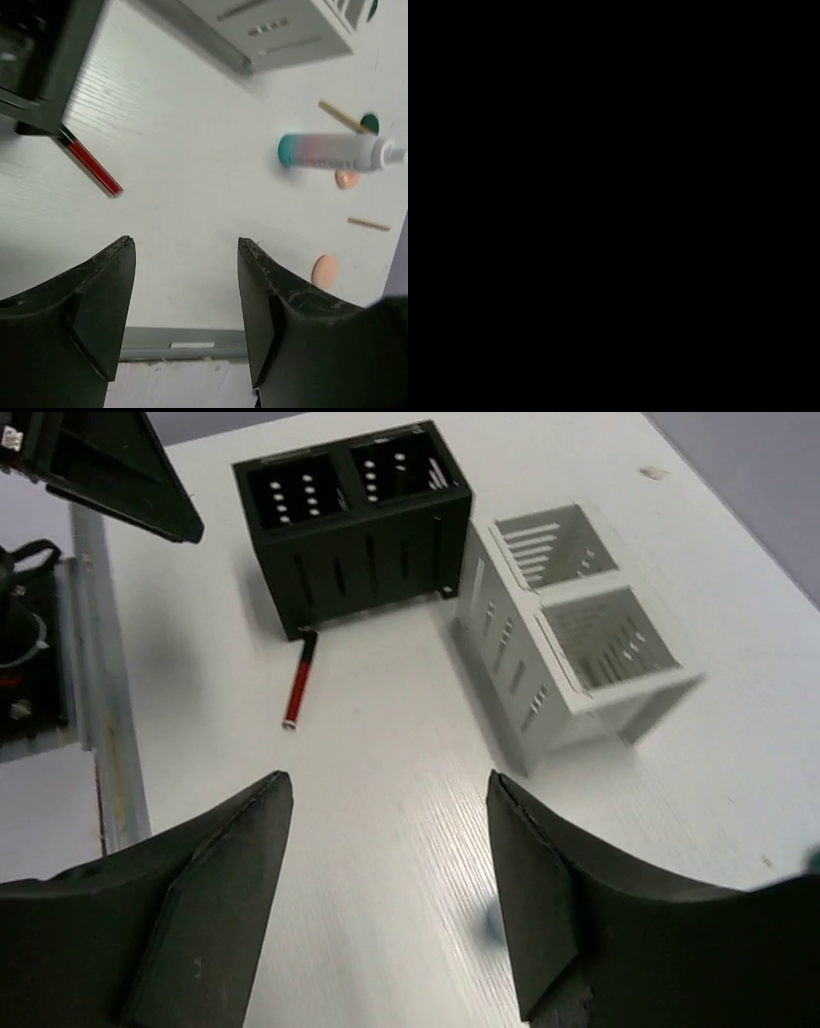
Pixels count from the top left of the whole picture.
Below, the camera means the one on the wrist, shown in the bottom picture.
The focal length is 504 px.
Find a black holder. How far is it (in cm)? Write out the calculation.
Pixel: (353, 522)
Opposite edges: (255, 554), (472, 499)
Size in pixels = sqrt((472 - 255)**2 + (554 - 499)**2) = 224 px
True size ~ 18.6 cm
Depth = focal length * true size / size in pixels = 504 * 18.6 / 224 = 41.9 cm
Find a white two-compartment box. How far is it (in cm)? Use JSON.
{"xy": [572, 629], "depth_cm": 40.9}
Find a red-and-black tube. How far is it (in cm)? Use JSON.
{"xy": [297, 690], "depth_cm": 48.1}
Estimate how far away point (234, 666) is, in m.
0.501
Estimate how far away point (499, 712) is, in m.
0.478
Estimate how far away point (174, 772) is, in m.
0.454
